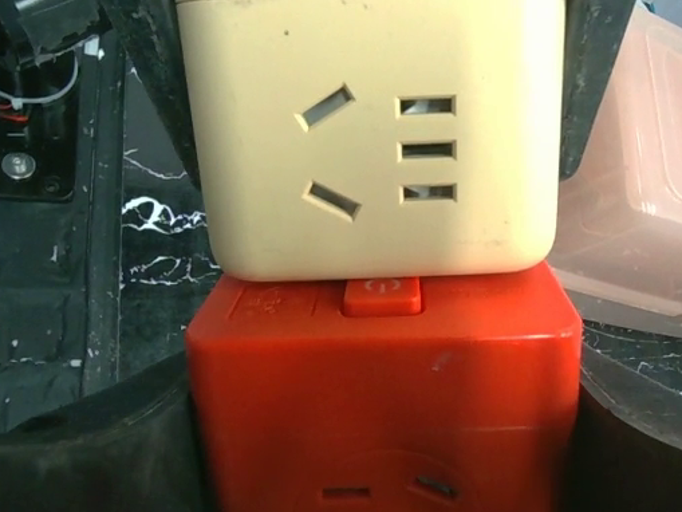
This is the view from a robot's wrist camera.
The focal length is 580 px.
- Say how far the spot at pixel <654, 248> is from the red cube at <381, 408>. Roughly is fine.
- I get 38cm.
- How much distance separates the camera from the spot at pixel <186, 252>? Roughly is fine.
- Close to 46cm.
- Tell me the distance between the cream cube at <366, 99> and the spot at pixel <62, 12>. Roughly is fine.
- Estimated: 33cm.
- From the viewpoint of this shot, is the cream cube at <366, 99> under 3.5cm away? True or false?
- false
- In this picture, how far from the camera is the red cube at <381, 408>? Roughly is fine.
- It's about 9cm away.
